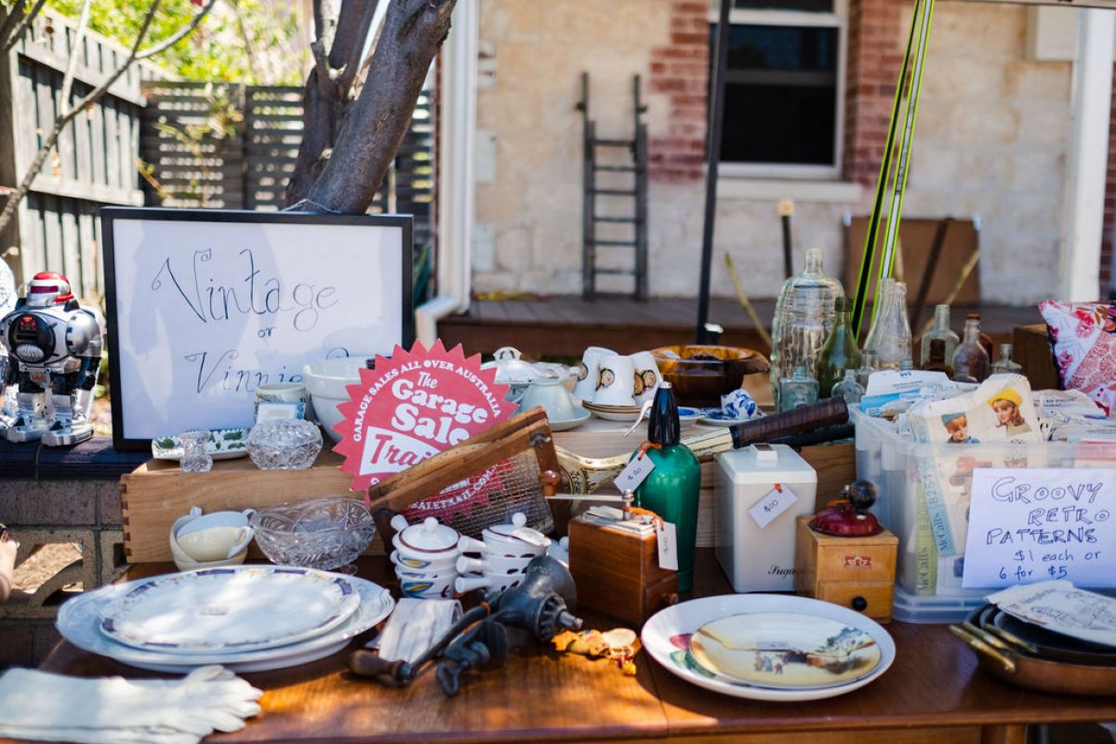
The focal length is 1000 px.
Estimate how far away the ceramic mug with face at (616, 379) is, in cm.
181.2
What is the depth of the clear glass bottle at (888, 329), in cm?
191.9
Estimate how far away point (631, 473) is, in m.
1.463
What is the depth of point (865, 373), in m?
1.920
